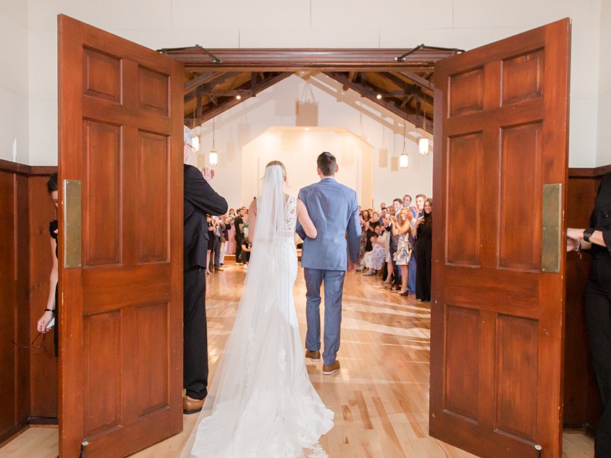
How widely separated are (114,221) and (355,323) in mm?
4020

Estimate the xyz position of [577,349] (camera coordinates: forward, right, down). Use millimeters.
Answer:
(3008, 1521, 685)

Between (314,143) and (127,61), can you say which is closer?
(127,61)

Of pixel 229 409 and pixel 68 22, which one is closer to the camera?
pixel 68 22

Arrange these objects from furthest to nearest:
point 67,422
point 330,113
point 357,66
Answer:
point 330,113 → point 357,66 → point 67,422

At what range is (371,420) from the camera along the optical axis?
10.1 feet

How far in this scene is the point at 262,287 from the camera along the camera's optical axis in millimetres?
2972

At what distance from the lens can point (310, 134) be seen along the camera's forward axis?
14531 millimetres

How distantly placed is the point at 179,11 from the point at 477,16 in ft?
5.62

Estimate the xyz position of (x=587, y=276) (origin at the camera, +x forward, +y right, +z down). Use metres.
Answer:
(2.96, 1.54, 0.27)

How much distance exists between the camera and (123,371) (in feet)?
8.12

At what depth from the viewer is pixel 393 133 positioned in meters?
13.2

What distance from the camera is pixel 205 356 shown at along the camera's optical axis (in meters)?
3.25

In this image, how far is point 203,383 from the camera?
3231 millimetres

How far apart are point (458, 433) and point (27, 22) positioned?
3.31m

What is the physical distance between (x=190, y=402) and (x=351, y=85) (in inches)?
408

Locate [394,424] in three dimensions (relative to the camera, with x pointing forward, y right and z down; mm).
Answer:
(3020, 512, 1136)

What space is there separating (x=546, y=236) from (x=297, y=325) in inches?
53.2

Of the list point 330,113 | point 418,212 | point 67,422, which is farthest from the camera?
point 330,113

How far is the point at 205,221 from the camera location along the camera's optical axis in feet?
10.4

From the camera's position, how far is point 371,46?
307 cm

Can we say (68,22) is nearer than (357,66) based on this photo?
Yes

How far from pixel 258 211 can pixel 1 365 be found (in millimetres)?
1632
